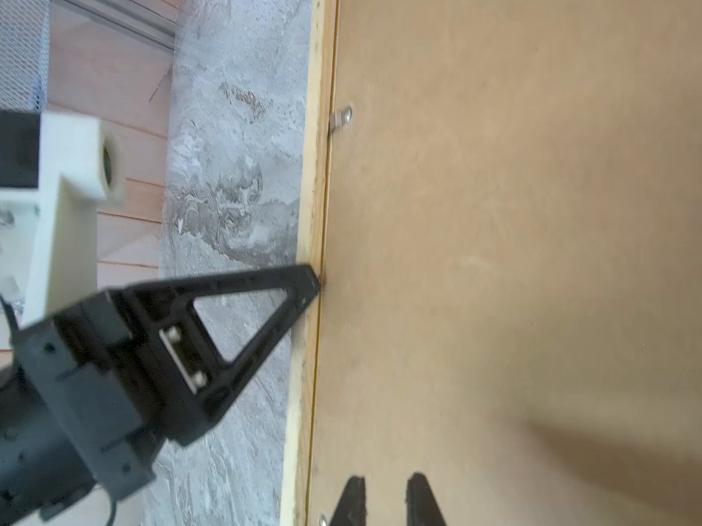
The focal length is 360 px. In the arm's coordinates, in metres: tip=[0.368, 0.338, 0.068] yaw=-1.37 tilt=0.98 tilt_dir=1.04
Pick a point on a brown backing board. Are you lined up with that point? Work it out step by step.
Brown backing board: pixel (624, 318)
Spot straight below the gripper: (479, 455)
Offset right in the picture ≈ 0.046 m
Offset up in the picture ≈ 0.043 m
Picture right, in the arm's axes = (cos(yaw), sin(yaw)) = (cos(-1.37), sin(-1.37)) = (0.199, -0.980)
Picture up, in the arm's axes = (-sin(yaw), cos(yaw)) = (0.980, 0.199)
Move = offset right * picture right + offset up * picture up = 0.046 * (0.199, -0.980) + 0.043 * (0.980, 0.199) = (0.051, -0.037) m
Goal = tip + move = (0.368, 0.338) + (0.051, -0.037) = (0.419, 0.301) m
Distance to move = sqrt(0.051^2 + (-0.037)^2) = 0.063 m
Lined up (within 0.02 m)? 0.063 >= 0.02, so no
